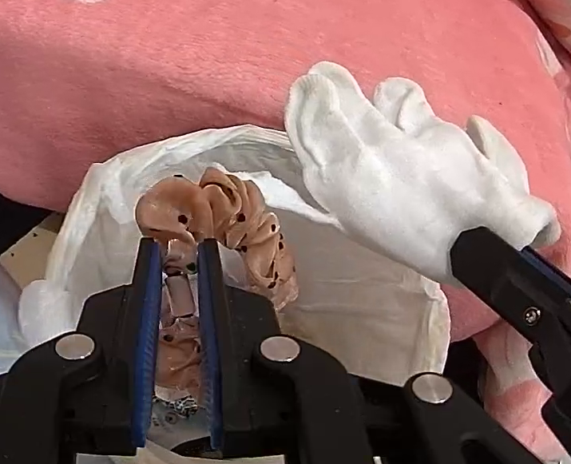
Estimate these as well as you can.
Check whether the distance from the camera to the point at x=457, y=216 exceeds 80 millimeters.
yes
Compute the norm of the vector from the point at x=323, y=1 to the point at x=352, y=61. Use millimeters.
80 millimeters
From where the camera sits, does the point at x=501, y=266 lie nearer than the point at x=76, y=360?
no
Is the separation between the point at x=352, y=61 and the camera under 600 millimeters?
yes
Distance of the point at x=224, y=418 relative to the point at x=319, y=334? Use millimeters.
387 millimeters
